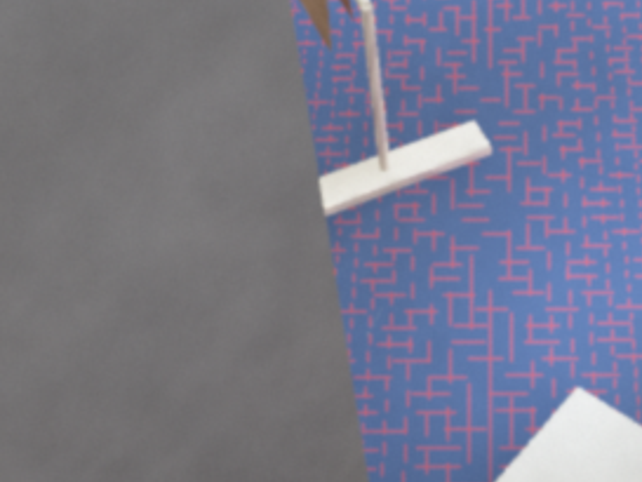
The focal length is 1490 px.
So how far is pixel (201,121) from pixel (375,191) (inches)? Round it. About 23 inches.
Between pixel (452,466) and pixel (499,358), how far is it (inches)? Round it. About 3 inches.
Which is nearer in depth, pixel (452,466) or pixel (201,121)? Pixel (201,121).
